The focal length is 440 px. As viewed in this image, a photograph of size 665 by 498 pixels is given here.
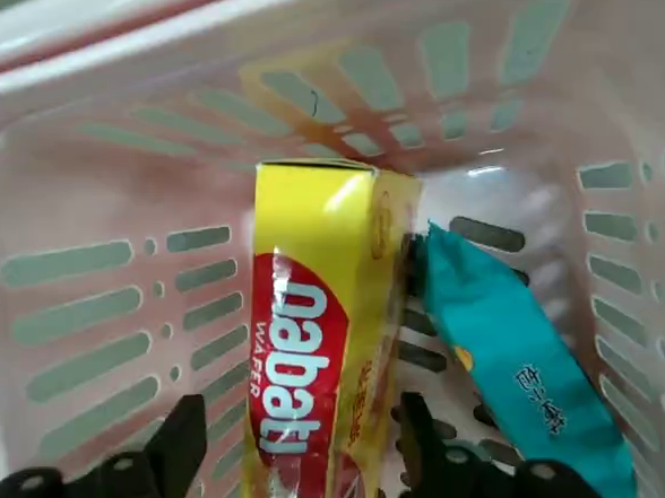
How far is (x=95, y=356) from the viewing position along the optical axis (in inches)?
5.46

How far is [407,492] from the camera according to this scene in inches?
3.26

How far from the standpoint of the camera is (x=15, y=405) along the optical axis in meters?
0.115

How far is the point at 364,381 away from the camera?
0.165 metres

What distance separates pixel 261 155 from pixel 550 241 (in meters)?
0.130

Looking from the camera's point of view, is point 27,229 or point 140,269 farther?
point 140,269

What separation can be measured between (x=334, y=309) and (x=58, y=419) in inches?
3.39

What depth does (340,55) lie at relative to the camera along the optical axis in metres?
0.084

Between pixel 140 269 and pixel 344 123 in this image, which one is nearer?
pixel 344 123

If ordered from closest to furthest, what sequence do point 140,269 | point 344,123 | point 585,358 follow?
point 344,123
point 140,269
point 585,358

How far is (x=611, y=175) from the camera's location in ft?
0.464

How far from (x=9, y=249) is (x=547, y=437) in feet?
0.612

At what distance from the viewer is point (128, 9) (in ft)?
0.224

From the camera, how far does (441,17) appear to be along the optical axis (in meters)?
0.075

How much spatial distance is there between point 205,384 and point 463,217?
5.40 inches

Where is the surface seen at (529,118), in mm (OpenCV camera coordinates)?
(69, -46, 153)

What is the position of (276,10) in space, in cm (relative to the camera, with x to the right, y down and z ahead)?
(-0.8, -3.6, 6.5)

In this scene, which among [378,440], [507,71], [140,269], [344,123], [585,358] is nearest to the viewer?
[507,71]

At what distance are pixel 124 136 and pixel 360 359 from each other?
99 millimetres

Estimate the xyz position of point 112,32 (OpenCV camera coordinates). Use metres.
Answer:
(-0.036, -0.035, 0.070)

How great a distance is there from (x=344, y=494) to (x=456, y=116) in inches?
5.61

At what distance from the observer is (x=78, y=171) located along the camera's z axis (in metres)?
0.125

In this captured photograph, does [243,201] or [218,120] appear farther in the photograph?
[243,201]
